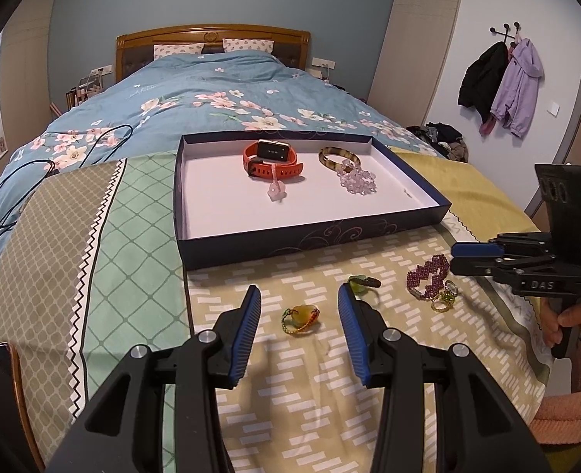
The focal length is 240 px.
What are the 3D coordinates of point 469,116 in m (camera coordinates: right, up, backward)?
(1.353, 0.902, -1.255)

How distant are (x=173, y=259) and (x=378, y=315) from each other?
0.490ft

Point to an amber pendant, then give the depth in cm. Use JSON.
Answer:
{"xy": [301, 317], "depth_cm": 14.6}

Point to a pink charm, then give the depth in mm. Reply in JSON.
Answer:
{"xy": [275, 192], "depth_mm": 242}

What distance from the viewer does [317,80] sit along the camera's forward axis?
1.394 meters

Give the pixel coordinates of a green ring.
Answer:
(359, 283)

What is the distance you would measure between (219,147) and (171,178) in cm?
7.7

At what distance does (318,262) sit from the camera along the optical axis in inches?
7.58

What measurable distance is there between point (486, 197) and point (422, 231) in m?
0.282

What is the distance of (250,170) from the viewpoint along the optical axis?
0.256 metres

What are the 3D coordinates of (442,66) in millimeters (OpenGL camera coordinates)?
(1274, 1433, -1308)

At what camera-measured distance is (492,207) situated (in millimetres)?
341

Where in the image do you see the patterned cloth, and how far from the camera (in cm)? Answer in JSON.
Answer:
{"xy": [296, 387], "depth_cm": 12.0}

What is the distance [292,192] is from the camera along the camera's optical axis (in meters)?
0.254

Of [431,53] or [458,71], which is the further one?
[431,53]

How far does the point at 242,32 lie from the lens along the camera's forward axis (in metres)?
1.467

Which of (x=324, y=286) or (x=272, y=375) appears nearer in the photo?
(x=272, y=375)

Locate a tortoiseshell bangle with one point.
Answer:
(338, 157)

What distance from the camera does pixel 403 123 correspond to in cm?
193.6

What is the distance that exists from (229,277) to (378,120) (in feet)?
3.412

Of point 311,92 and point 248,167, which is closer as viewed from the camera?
point 248,167

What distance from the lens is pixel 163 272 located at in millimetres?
159

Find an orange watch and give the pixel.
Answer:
(271,159)
